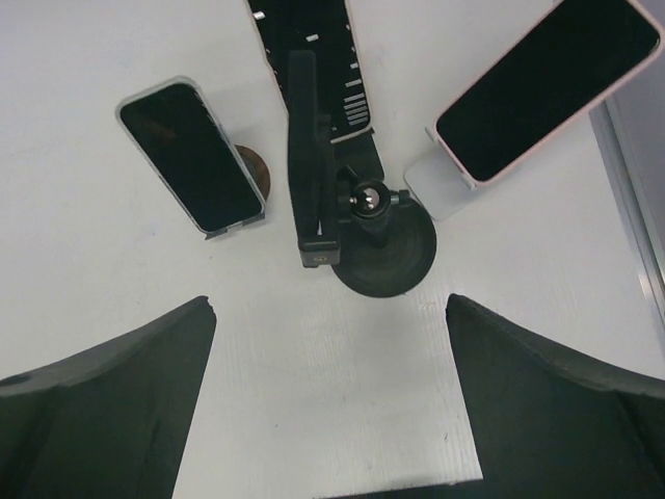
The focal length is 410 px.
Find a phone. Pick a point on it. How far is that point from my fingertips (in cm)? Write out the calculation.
Where the fingertips would meet: pixel (329, 303), depth: about 14.9 cm
Phone: pixel (169, 122), depth: about 34.2 cm
Forward = object depth - fingertip depth = 34.2 - 14.9 = 19.3 cm
Right of the fingertips: about -13.7 cm
Down from the fingertips: about -13.0 cm
Distance = sqrt(forward^2 + right^2 + down^2) = sqrt(19.3^2 + (-13.7)^2 + (-13.0)^2) = 27.0 cm
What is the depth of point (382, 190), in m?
0.253
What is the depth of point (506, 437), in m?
0.098
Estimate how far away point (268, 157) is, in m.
0.458
